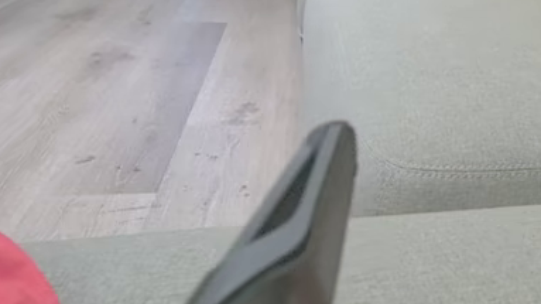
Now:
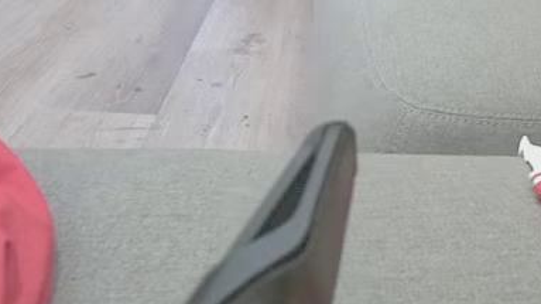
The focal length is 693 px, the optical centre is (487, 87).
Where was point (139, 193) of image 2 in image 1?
[141, 276]
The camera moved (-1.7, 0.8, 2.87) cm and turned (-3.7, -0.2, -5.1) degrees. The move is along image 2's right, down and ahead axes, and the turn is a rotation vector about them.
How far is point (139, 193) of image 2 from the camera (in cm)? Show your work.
In image 1: (141, 276)
Lens distortion: small
Corrected for the turn = (141, 276) rotated by (3.7, 0.2, 5.1) degrees = (136, 198)
Shift in y = 198 - 193 = 5 px, too small to triangulate
Estimated depth: about 32.5 cm
